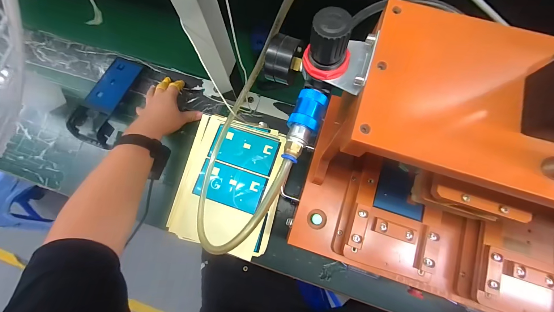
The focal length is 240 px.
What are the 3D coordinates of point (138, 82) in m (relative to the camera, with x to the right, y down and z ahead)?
(-0.326, -0.173, 0.572)

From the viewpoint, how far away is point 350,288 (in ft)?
1.530

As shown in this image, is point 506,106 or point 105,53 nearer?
point 506,106

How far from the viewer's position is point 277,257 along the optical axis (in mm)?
486

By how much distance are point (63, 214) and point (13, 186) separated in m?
0.865

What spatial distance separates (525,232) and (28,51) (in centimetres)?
108.5

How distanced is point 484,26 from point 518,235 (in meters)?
0.330

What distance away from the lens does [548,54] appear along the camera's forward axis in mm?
163

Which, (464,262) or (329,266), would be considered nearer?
(464,262)

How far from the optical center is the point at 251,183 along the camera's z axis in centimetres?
45.7

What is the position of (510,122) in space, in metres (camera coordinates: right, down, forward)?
(0.157, -0.022, 0.163)

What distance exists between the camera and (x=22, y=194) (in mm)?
925

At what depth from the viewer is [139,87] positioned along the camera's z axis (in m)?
0.577

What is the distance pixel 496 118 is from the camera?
0.545ft

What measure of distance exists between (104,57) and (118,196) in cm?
42.5

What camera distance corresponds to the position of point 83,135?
554mm

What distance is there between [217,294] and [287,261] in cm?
19.2

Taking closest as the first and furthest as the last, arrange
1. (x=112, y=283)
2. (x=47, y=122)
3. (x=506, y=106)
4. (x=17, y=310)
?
(x=506, y=106) → (x=17, y=310) → (x=112, y=283) → (x=47, y=122)

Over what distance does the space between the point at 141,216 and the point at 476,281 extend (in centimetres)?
56.7

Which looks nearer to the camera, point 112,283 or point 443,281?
point 112,283

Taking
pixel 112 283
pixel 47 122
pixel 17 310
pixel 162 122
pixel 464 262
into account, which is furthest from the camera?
pixel 47 122

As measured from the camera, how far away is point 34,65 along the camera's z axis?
1.937 feet

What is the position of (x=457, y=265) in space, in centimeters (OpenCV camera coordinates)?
(27.1, 16.4, 36.4)
